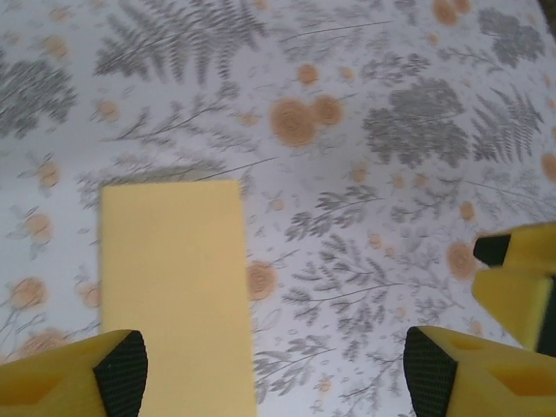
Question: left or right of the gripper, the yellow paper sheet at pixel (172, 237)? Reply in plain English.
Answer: For the yellow paper sheet, it's left.

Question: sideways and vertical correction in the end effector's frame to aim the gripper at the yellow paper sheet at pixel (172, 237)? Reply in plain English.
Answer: It's 2.8 inches left and 2.6 inches down in the gripper's frame.

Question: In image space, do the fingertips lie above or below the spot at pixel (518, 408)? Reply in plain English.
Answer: The fingertips appear above the spot at pixel (518, 408) in the frame.

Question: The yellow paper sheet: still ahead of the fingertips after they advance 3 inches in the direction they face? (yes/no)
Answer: yes

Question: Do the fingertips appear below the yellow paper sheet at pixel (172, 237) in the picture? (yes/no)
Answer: Yes.

